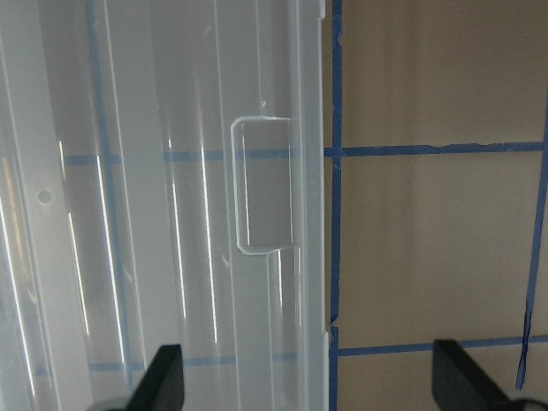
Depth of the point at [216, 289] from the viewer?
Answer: 46.4 centimetres
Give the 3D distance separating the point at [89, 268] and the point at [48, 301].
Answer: 5.7 centimetres
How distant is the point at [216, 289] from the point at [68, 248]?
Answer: 16.4 centimetres
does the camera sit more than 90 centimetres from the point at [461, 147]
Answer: no
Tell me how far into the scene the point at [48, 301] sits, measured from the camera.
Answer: 44.5 centimetres
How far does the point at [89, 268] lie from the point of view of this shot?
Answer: 44.8 centimetres
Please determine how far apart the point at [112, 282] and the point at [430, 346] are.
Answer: 38.0 centimetres
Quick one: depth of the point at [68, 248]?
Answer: 43.9 centimetres
